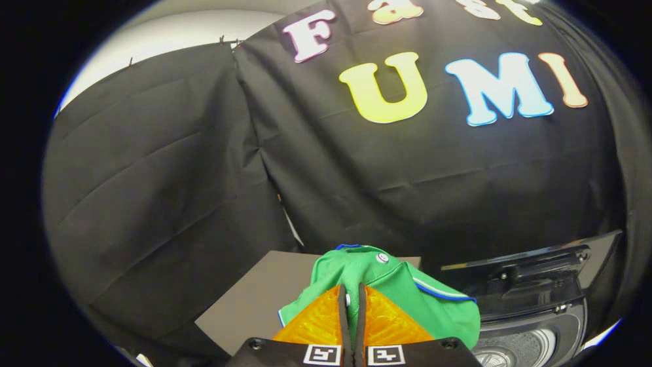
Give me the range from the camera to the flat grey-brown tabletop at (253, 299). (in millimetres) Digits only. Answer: 352
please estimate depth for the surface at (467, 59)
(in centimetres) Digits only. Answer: 51.9
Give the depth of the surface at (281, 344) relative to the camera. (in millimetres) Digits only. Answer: 57
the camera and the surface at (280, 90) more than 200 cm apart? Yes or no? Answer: No
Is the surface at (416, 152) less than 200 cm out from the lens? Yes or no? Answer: Yes
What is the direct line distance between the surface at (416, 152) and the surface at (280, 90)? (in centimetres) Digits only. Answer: 66.9
